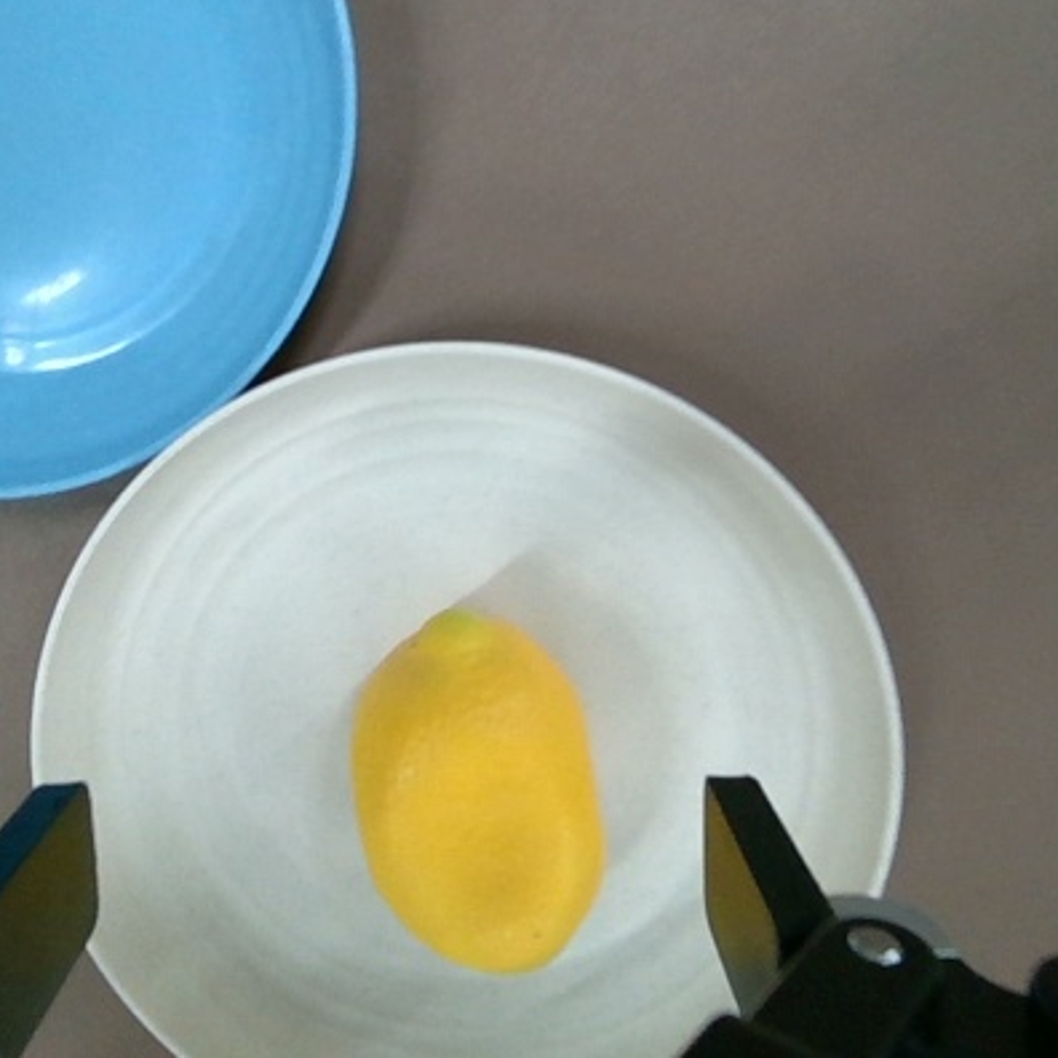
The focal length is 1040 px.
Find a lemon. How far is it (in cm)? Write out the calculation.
Pixel: (471, 762)
Edges: (444, 613), (506, 971)
Size in pixels = sqrt((506 - 444)**2 + (971 - 613)**2) = 363 px
Physical size ~ 8.1 cm
Distance from the camera = focal length * physical size / size in pixels = 1040 * 8.1 / 363 = 23.2 cm
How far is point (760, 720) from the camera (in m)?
0.265
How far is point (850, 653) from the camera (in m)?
0.256
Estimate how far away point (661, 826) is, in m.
0.273
